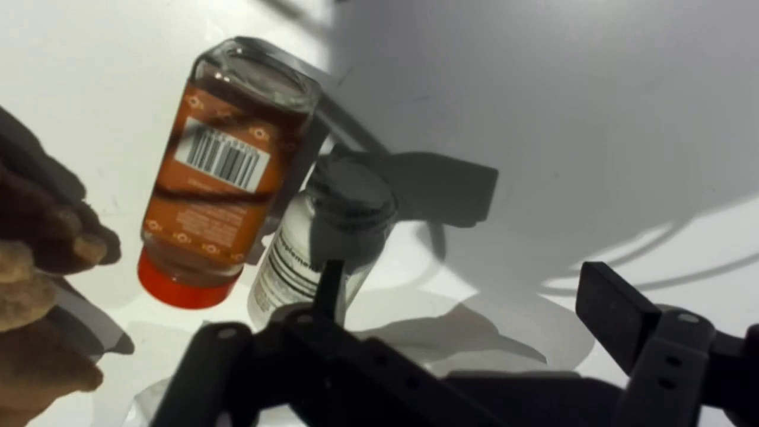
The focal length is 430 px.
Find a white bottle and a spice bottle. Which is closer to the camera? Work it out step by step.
White bottle: pixel (338, 218), depth: about 16.8 cm
Spice bottle: pixel (249, 98), depth: about 14.6 cm
Depths: 14.6 < 16.8
Closer: spice bottle
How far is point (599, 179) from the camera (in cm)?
21.3
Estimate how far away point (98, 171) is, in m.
0.203
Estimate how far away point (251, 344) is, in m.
0.108
